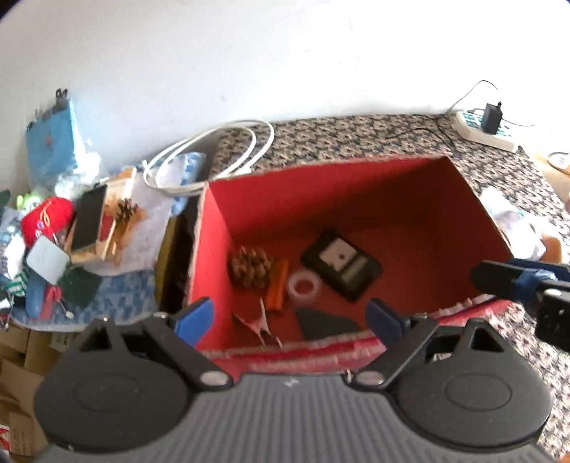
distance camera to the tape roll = 32.3 cm
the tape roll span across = 4.0 cm
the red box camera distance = 35.4 cm
